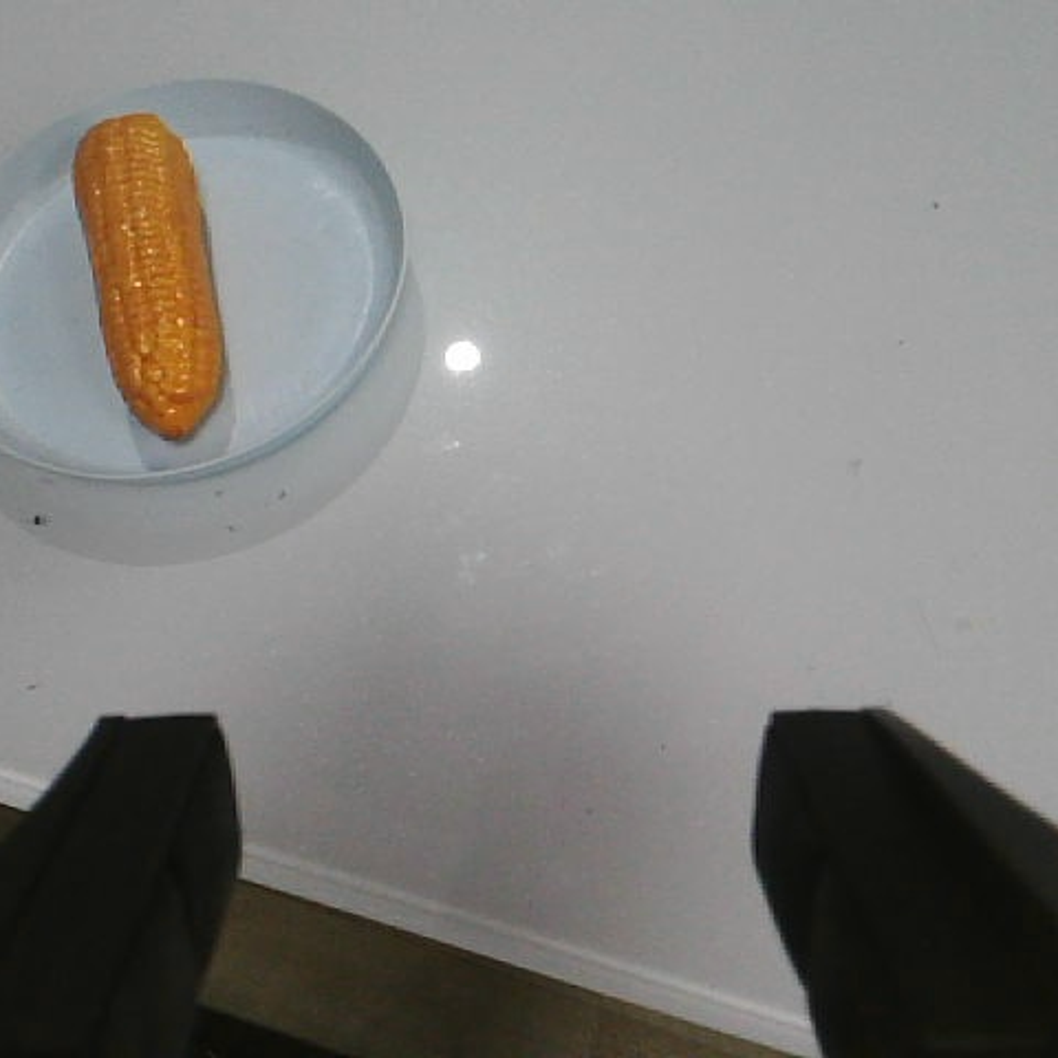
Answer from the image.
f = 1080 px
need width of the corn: A grasp on the corn requires a jaw opening of about 3.9 cm.
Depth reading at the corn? The image puts the corn at a depth of 39.7 cm.
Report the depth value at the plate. The plate sits 44.5 cm from the camera.
